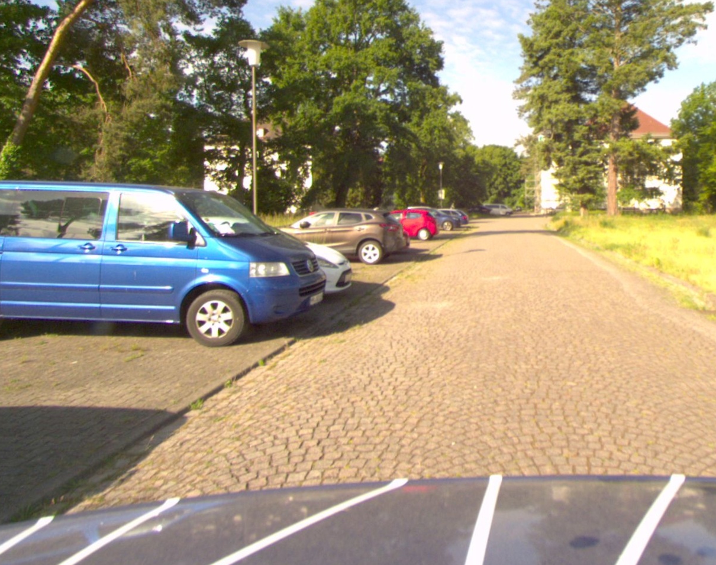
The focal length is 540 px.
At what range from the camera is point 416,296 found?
10676mm

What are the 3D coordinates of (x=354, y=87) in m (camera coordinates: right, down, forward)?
(-0.11, -18.57, 51.52)

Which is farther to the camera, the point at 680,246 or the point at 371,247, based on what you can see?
the point at 680,246

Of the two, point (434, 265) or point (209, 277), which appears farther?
point (434, 265)

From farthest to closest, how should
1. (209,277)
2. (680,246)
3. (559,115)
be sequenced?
(559,115), (680,246), (209,277)

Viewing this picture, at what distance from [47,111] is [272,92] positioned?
16.6 metres

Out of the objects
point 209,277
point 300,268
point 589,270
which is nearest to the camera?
point 209,277

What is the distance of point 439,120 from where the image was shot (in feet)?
177

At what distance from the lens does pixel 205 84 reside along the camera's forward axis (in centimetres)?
4474

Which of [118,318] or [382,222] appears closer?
[118,318]

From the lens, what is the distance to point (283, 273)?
23.4 ft

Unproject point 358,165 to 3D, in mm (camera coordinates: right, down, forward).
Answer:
(368, -11262, 53043)

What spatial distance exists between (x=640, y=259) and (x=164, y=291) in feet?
39.3

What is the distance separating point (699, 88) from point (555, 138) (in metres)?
33.2

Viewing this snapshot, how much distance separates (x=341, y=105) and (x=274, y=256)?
1979 inches

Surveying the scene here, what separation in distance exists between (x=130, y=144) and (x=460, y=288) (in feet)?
90.1

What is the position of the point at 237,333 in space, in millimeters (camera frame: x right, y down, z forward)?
(-1277, 556, 6955)

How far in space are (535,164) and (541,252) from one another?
32429 mm

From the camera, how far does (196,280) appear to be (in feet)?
22.9

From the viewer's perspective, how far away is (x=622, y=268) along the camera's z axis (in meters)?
13.4

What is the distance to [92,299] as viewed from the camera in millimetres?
7293

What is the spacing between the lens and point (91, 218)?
7.32 meters

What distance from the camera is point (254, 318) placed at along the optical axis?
6870 millimetres
